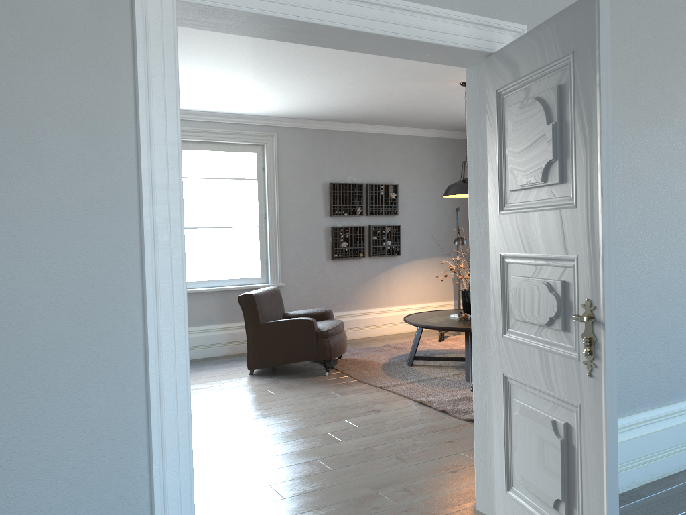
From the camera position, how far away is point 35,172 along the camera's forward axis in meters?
1.71

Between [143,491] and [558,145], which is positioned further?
[558,145]

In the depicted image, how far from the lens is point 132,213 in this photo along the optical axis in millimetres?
1838

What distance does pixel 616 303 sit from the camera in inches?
117

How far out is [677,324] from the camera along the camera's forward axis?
3218 millimetres

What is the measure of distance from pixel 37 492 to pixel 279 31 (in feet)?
5.60

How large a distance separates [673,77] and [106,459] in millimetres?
3246

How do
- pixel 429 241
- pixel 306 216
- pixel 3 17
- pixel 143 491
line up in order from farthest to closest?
pixel 429 241
pixel 306 216
pixel 143 491
pixel 3 17

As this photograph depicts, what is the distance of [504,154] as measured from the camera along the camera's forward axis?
8.16 feet

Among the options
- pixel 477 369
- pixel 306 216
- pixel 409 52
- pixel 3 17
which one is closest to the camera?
pixel 3 17

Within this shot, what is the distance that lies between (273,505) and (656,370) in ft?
6.87

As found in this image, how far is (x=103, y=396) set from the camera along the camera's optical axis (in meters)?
1.80

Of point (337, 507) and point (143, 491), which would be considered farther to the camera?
point (337, 507)

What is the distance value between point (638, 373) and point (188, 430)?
2.32 metres

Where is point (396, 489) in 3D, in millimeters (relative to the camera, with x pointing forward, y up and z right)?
(3048, -1211, 277)

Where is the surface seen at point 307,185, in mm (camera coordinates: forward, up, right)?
(7294, 837, -432)

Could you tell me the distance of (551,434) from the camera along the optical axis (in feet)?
7.18

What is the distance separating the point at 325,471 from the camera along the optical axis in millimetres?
3321

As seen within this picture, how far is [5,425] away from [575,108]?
2018mm

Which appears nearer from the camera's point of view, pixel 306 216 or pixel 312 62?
pixel 312 62

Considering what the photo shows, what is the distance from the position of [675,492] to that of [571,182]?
186 centimetres

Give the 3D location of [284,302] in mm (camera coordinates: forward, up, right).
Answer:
(7160, -591, -706)

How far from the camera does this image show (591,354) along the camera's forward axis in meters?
1.96
